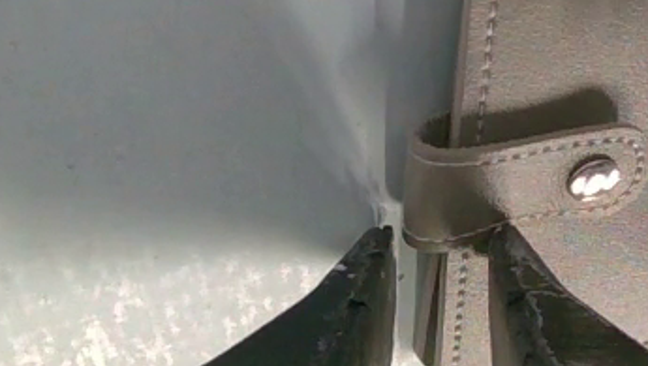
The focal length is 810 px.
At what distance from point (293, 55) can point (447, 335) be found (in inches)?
2.55

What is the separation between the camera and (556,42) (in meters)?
0.127

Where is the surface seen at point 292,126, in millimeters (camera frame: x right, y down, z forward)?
(-5, -9, 132)

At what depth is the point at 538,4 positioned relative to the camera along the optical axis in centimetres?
12.2

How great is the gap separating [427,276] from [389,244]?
2.1 centimetres

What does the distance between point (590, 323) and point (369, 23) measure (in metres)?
0.059

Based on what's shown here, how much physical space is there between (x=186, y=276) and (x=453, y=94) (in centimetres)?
5.5

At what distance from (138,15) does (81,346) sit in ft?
0.186

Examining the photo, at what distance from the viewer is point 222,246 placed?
139 mm

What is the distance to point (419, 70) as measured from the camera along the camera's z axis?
13.7 centimetres

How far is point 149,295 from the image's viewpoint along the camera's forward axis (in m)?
0.138

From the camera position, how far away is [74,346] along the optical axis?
0.137 meters

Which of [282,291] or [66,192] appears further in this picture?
[282,291]

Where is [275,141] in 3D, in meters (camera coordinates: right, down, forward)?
(-0.007, -0.007, 0.132)

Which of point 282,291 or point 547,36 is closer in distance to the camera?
point 547,36

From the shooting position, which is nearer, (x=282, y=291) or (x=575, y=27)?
(x=575, y=27)

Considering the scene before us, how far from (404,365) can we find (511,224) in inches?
1.91

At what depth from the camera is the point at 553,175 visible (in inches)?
5.55

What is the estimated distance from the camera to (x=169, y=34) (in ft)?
0.379

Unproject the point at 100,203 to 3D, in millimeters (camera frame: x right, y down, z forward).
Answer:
(-32, 3, 125)

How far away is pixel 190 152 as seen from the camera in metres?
0.127
